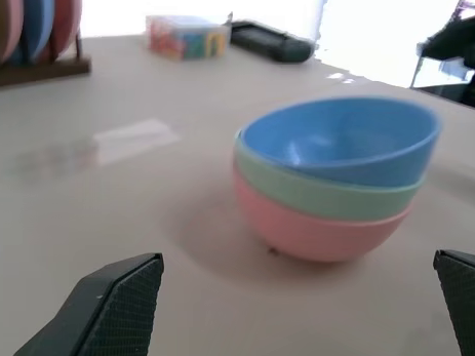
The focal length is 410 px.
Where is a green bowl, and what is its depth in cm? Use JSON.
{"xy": [322, 193], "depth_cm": 23.5}
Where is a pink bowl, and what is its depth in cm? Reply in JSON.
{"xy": [317, 234], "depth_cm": 25.4}
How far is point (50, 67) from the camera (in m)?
0.524
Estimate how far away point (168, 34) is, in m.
0.698
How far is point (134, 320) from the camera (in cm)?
8.2
